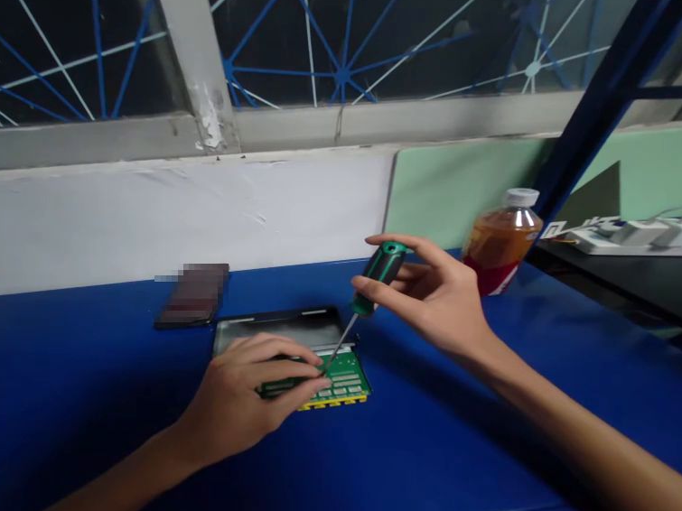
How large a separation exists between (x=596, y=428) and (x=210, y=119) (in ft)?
1.757

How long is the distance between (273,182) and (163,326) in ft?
0.964

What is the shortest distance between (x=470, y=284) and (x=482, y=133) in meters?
0.467

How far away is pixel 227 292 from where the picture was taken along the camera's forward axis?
1.358 ft

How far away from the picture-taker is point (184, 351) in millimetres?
299

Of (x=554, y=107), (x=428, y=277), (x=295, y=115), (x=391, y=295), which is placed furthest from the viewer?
(x=554, y=107)

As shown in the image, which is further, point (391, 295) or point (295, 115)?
point (295, 115)

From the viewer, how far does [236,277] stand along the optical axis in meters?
0.453

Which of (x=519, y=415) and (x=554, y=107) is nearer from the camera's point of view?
(x=519, y=415)

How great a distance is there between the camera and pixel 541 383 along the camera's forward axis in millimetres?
211

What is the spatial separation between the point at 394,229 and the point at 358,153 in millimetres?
170

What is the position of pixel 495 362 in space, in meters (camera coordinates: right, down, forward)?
(0.102, 0.096, 0.209)

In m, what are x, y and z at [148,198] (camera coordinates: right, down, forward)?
(-0.264, -0.102, 0.342)

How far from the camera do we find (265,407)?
0.192 meters

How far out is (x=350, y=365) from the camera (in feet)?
0.939

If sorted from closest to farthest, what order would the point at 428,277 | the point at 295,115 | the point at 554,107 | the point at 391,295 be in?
the point at 391,295
the point at 428,277
the point at 295,115
the point at 554,107

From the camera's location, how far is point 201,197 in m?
0.363

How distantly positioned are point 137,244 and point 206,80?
30.8 centimetres

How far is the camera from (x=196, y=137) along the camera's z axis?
371 millimetres

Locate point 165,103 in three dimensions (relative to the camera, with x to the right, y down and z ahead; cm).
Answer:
(-23.5, -27.0, 33.9)

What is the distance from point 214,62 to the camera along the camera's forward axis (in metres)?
0.316

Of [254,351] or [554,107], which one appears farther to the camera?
[554,107]

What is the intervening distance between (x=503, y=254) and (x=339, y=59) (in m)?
0.414
